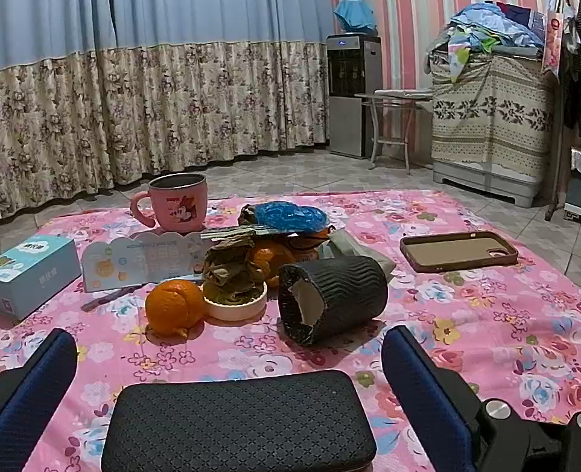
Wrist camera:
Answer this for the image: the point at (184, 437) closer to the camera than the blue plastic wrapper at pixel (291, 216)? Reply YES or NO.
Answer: YES
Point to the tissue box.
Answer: (28, 273)
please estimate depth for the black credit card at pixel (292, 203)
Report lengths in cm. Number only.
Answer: not in frame
